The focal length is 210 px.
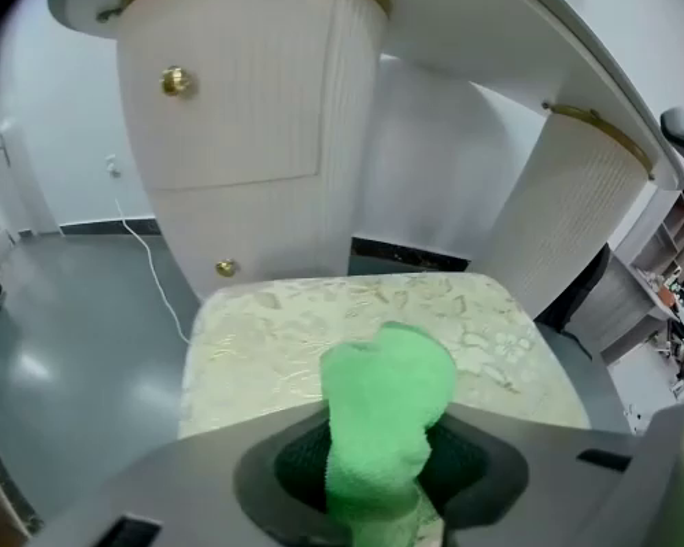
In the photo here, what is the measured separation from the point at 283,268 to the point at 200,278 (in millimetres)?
147

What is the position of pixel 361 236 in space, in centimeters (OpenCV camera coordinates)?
(7.8, -15.6, 86.0)

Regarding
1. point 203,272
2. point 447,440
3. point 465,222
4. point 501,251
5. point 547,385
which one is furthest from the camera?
point 465,222

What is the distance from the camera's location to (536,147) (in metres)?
0.324

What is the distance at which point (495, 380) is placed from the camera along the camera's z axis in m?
0.116

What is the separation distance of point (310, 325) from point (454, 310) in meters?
0.126

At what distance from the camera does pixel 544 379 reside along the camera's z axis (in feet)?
0.374

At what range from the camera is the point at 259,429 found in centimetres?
6.7

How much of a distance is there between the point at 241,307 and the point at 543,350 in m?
0.280

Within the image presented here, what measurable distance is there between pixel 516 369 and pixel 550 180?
17.55 inches

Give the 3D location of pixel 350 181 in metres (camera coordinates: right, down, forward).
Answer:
(0.010, -0.145, 0.316)

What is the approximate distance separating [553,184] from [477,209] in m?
0.410

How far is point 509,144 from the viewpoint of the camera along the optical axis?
0.509m

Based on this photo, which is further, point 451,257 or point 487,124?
point 451,257

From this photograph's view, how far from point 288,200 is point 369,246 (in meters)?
0.659

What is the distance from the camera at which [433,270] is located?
2.945ft

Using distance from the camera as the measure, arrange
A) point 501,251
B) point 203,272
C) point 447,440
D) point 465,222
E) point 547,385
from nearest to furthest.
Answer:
point 447,440, point 547,385, point 203,272, point 501,251, point 465,222

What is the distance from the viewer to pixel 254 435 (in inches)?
2.47

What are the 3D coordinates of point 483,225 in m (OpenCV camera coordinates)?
(0.570, -0.213, 0.727)

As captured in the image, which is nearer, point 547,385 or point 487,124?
point 547,385

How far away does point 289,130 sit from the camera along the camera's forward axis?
0.197 m

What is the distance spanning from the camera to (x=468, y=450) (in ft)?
0.163
